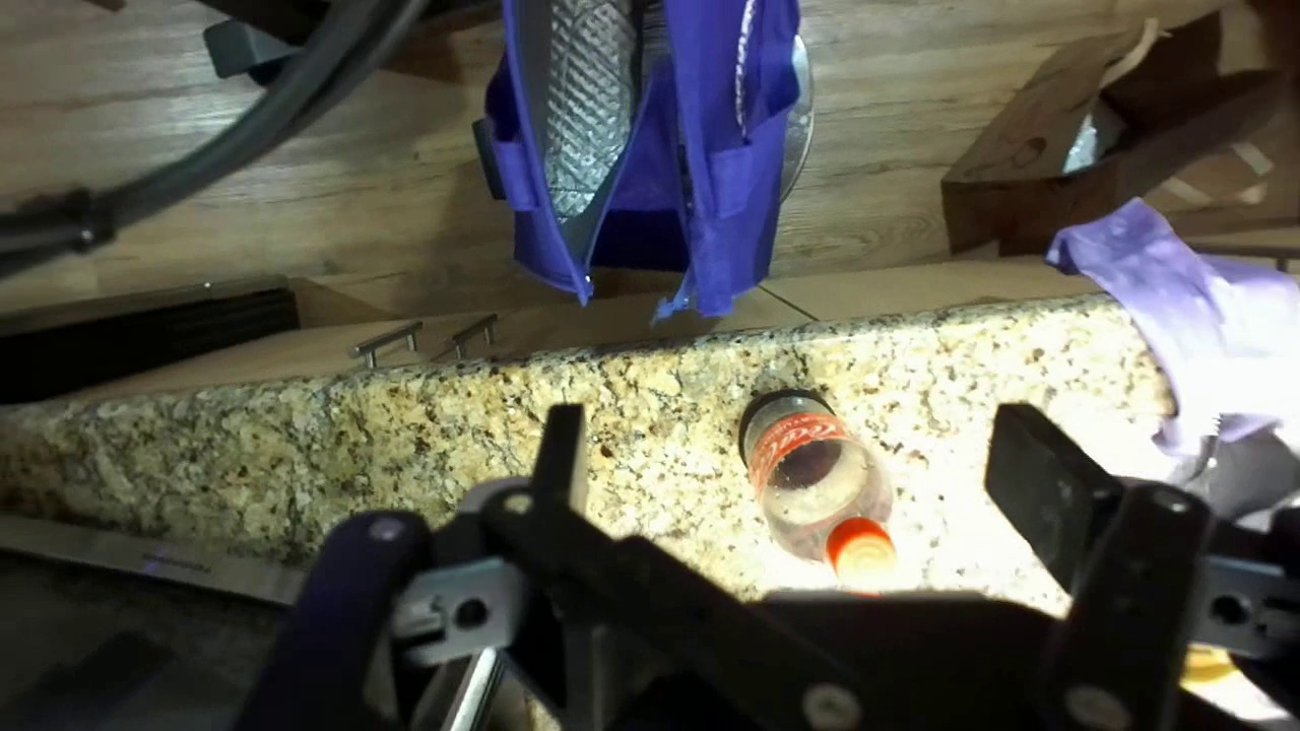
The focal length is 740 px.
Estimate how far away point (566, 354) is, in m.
0.544
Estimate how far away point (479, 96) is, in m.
1.322
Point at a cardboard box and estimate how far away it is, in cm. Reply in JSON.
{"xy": [1057, 152], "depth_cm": 105.3}
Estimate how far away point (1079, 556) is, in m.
0.129
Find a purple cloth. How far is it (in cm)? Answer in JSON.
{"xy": [1168, 293], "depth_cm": 52.6}
